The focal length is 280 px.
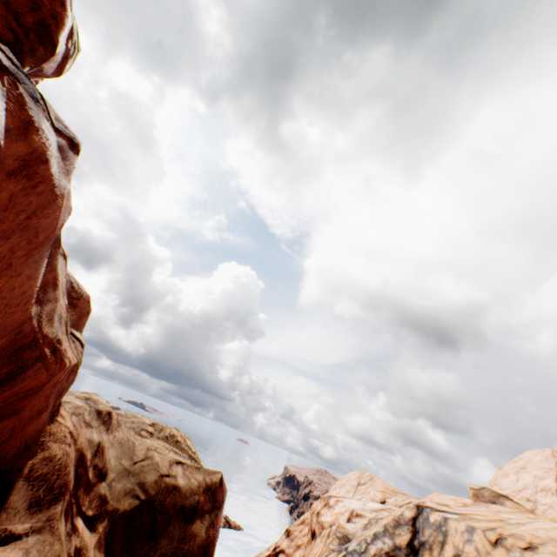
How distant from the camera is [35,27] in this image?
4.17 metres

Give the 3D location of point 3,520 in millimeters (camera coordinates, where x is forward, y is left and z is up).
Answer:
(4531, 4468, -3929)

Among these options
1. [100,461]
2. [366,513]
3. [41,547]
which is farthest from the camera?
[366,513]

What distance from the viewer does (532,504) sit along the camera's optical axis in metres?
32.9

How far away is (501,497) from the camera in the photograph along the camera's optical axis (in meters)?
35.0

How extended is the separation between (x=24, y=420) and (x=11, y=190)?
466cm

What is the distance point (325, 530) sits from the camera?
2720cm

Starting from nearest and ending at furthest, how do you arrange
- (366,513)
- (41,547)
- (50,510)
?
(41,547)
(50,510)
(366,513)

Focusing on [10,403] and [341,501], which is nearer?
[10,403]

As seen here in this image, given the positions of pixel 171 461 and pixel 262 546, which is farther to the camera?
pixel 262 546

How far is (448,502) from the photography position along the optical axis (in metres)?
21.2

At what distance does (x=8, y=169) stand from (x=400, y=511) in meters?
29.4

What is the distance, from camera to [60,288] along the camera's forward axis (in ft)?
21.4

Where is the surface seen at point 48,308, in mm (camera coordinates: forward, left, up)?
(5781, 4779, -623)

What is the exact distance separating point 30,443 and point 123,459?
15.3ft

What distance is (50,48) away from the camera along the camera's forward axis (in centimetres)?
454

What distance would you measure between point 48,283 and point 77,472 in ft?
16.5

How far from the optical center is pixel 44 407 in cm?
591

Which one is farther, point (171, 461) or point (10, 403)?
point (171, 461)

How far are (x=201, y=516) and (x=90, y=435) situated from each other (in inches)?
169

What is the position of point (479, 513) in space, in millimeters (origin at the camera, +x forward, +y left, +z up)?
(18984, -13734, -15988)

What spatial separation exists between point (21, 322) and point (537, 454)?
57.3 m

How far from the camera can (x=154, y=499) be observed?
841cm
